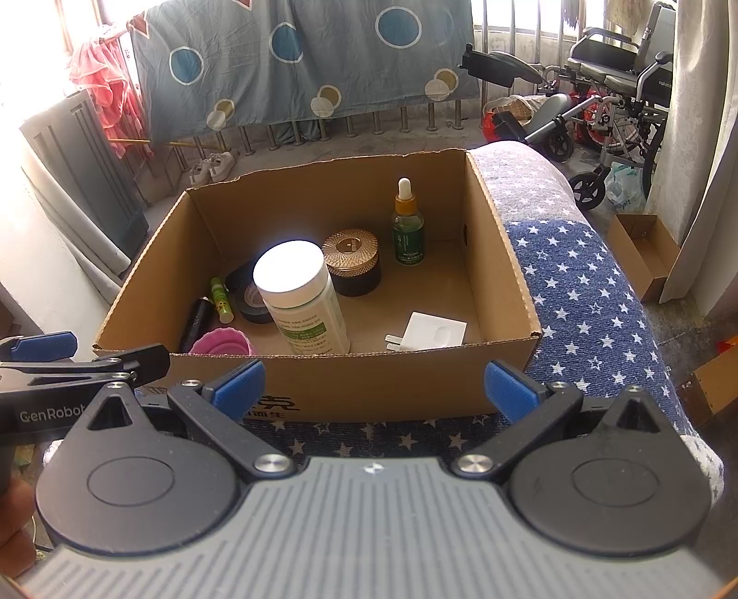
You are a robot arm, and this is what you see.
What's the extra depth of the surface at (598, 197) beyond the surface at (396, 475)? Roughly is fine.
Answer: That's about 107 cm.
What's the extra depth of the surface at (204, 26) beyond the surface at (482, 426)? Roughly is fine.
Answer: That's about 97 cm.
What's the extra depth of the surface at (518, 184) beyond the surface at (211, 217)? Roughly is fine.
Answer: That's about 11 cm.
